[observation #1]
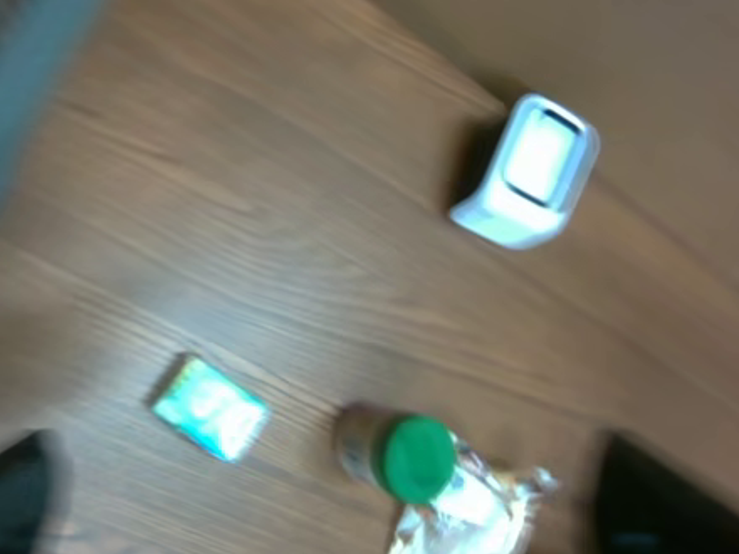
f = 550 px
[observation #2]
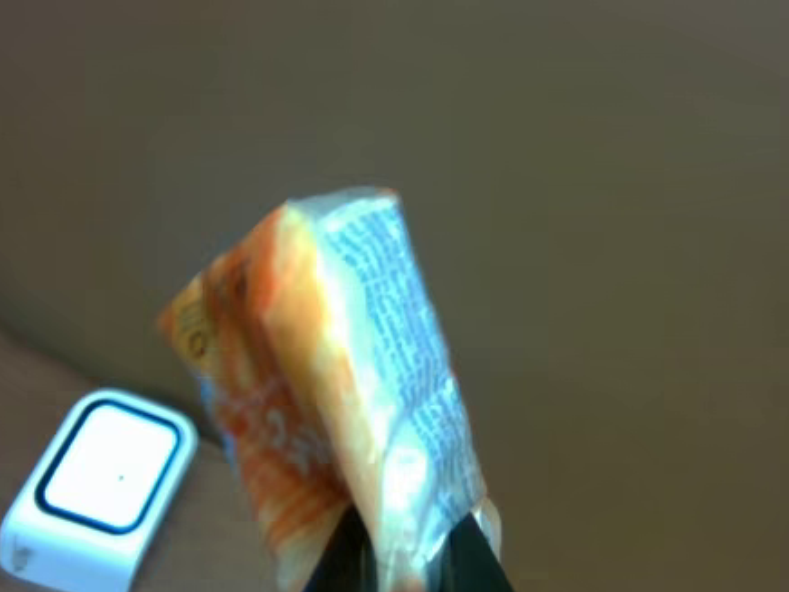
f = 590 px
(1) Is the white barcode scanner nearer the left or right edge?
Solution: Left
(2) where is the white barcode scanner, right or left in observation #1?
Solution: Right
